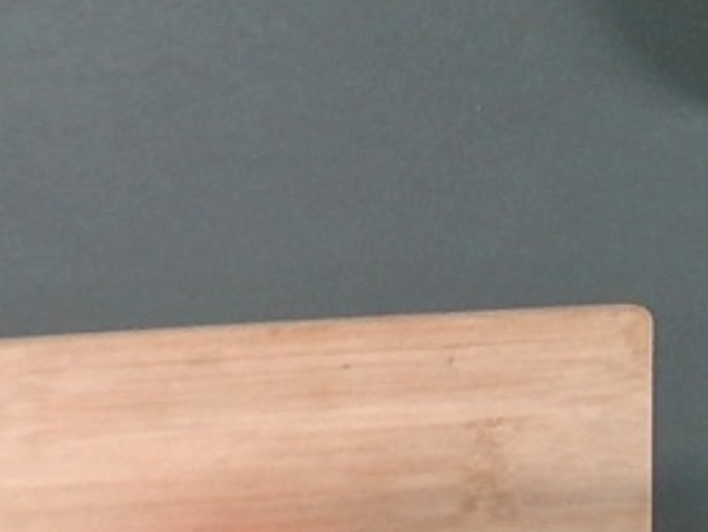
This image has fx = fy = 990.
how far is point column 93, row 264 from point column 218, row 372 in real life
(Unit: centimeters)
5.7 centimeters
Would point column 640, row 19 be more than 80 centimeters from the camera in this shot?
no
Give the depth of point column 42, row 113 relative to the camera. (Unit: centimeters)
33.1 centimeters
Distance of point column 238, row 264 from the lens in centimeters?
34.2 centimeters
Camera distance of point column 218, row 372 in centimeters?
33.3 centimeters
Estimate, in the real 3D scene, the distance from point column 640, row 19 to point column 42, row 113. (Unit: centimeters)
20.4 centimeters
